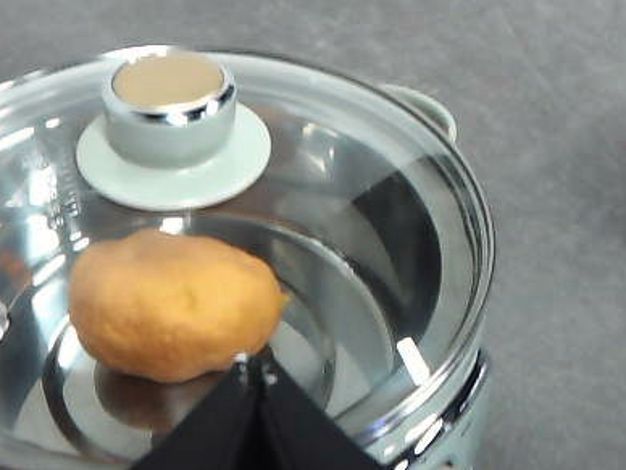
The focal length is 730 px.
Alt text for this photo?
A lumpy orange-brown item seen with a glass-lidded metal pot on a grey surface.
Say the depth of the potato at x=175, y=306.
9.5 inches or so.
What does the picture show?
A close view of a pot with a clear lid and a pale green knob base, a lumpy orange-brown object, and dark gripper tips at the bottom edge.
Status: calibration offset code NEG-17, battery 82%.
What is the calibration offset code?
The calibration offset code is NEG-17.
